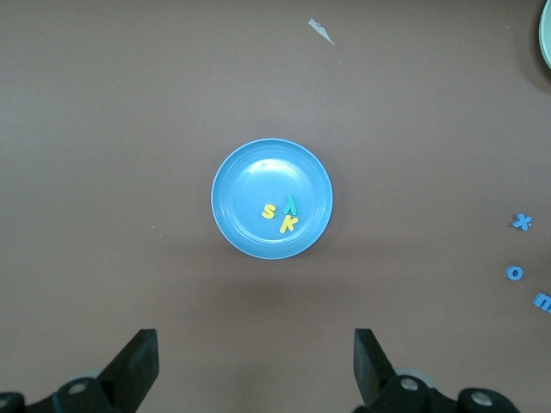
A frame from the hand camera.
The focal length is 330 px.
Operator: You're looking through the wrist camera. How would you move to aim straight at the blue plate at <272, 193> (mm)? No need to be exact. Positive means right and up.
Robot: +0, +56
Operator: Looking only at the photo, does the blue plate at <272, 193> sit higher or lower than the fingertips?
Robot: higher
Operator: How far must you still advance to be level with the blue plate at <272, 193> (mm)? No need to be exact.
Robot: 401
